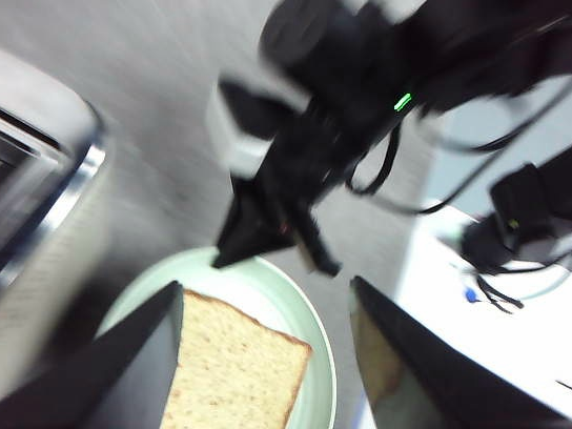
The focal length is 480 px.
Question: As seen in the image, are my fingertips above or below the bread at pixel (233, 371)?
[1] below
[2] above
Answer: 2

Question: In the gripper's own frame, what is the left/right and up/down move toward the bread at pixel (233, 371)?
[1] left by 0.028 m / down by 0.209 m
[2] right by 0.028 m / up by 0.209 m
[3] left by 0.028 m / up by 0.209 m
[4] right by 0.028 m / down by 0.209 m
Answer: 1

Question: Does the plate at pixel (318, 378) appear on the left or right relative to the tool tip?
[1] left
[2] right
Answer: 2

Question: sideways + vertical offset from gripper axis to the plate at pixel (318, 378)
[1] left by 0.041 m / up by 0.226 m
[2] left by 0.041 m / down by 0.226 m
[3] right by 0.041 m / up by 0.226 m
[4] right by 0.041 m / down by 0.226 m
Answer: 4

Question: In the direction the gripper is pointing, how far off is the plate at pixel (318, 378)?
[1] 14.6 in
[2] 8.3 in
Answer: 2

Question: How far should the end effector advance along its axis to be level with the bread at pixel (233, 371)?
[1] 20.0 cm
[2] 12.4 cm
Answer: 1

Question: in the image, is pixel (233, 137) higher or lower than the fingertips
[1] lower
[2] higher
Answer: 2

